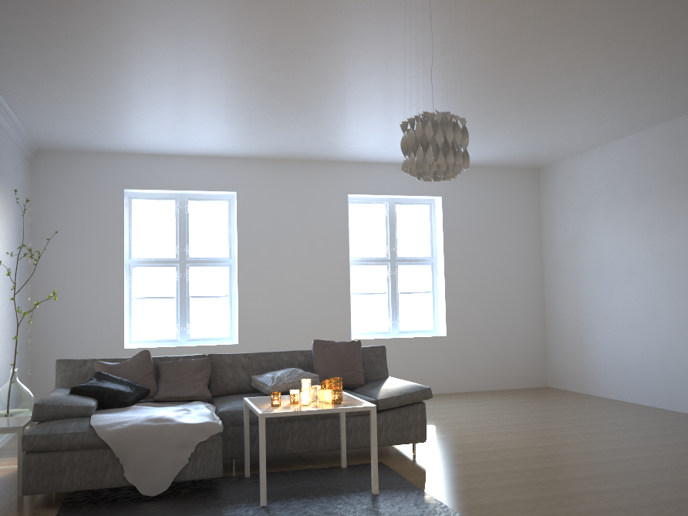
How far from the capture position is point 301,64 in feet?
15.8

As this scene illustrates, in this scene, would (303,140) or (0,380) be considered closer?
(0,380)

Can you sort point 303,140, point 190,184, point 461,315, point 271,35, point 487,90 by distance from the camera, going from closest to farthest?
point 271,35
point 487,90
point 303,140
point 190,184
point 461,315

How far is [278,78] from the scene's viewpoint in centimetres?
511

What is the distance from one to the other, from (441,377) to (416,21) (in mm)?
5063

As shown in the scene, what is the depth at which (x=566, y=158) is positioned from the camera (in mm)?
8186

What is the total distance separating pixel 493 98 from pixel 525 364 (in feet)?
13.2

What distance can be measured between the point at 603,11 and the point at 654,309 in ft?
12.2

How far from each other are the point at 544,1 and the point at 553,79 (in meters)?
1.46

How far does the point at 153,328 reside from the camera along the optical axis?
7.65m

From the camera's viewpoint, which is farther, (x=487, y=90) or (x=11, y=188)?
(x=11, y=188)

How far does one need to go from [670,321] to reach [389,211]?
11.2 feet

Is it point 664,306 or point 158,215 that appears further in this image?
point 158,215

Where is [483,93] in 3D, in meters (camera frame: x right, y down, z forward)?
(1.14, -1.34, 5.58)

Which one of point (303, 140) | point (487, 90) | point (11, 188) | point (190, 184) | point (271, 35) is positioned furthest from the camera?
point (190, 184)

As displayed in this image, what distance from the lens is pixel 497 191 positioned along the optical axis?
8628 millimetres

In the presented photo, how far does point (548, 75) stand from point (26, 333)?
5517mm

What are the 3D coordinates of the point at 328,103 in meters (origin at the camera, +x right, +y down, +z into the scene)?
(-0.13, -1.30, 5.78)

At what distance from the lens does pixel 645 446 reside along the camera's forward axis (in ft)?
16.3

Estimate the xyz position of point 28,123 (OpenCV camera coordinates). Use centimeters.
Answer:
(-283, -121, 618)

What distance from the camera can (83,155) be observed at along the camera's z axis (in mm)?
7352

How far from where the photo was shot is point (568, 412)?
6.60m

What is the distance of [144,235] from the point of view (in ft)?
25.2
